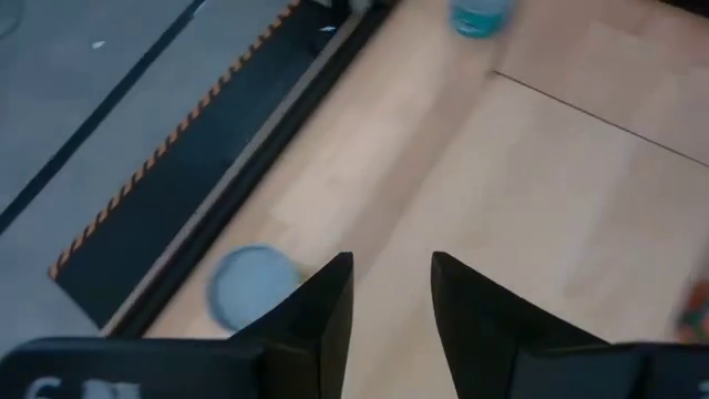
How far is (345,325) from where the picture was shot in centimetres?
8.3

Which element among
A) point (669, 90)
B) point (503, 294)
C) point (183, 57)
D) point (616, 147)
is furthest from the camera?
point (183, 57)

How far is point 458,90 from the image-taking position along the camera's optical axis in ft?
1.215

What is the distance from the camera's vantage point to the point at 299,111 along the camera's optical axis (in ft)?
1.211

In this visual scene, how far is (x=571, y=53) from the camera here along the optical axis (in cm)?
36.7

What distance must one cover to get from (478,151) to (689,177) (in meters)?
0.156

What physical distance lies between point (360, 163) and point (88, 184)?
152.2 cm

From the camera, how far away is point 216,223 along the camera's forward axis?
34.5cm

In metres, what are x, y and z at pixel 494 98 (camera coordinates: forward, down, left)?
(0.313, -0.092, -0.119)

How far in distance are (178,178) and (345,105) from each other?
1176 millimetres

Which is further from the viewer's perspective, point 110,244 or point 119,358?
point 110,244

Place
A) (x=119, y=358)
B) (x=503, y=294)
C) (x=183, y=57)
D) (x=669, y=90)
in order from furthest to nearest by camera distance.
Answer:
(x=183, y=57), (x=669, y=90), (x=503, y=294), (x=119, y=358)

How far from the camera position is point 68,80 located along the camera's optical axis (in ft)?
5.292

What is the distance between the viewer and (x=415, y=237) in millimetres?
286

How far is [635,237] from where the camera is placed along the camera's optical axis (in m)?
0.262

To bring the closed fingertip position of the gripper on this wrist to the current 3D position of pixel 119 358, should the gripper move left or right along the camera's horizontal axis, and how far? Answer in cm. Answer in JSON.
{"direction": "left", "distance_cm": 3.4}

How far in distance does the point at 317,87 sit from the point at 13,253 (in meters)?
1.642

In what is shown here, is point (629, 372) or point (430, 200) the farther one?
point (430, 200)

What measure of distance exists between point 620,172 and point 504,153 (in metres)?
0.088

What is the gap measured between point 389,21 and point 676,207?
325 millimetres

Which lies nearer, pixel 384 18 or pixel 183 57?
pixel 384 18

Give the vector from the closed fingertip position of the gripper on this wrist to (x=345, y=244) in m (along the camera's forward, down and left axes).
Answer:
(0.224, 0.019, 0.022)

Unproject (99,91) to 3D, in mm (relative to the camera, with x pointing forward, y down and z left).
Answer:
(1574, -498, 1148)

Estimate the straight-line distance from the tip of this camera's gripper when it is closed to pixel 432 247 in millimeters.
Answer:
179

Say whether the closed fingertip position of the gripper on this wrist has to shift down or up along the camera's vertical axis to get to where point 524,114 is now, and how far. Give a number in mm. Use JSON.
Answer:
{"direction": "up", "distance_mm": 95}

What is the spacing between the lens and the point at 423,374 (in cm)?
25.5

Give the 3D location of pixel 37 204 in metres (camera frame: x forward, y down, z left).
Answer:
(1.420, 0.003, 1.285)
